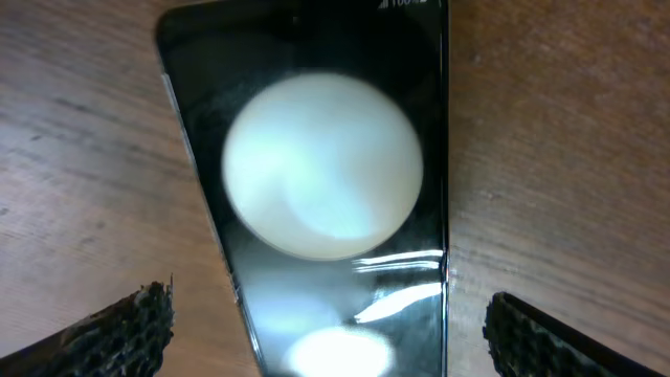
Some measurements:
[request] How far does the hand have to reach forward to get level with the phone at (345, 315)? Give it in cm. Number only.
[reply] 2.0
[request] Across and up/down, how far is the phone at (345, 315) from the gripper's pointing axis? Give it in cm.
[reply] right: 0.5, down: 2.4
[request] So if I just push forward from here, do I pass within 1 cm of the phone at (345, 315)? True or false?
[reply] False.
